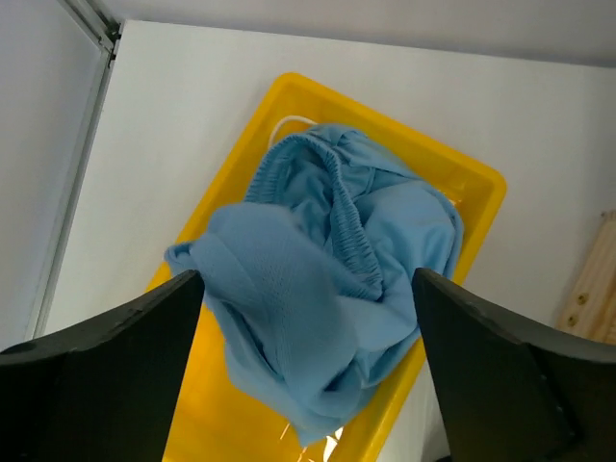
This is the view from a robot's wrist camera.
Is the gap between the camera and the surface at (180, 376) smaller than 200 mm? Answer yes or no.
Yes.
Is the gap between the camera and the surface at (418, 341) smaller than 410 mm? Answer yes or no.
Yes.
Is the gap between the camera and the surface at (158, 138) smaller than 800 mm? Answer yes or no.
Yes.
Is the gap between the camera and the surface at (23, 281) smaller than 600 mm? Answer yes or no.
Yes.
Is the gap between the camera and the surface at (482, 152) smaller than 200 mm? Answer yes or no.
No.
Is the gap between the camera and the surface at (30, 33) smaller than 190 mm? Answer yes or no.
No.
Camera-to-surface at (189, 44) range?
460 mm.
